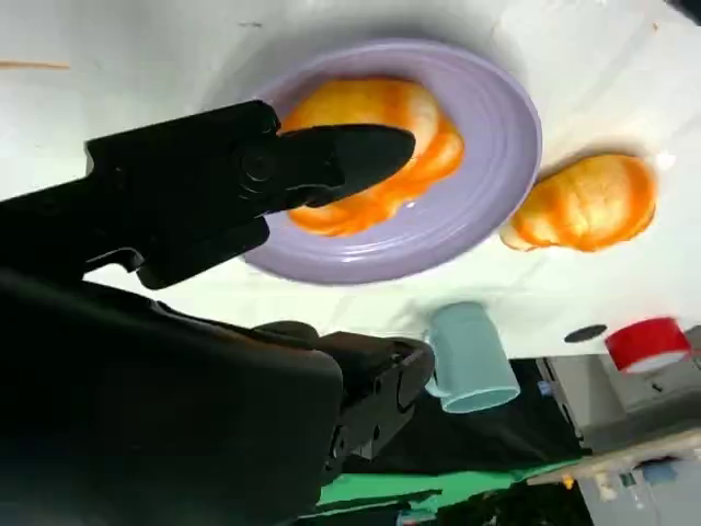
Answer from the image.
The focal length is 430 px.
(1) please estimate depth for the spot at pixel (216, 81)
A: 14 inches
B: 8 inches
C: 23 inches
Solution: B
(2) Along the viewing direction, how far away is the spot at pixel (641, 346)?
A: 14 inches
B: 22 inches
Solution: B
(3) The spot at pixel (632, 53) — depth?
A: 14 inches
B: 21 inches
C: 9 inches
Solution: C
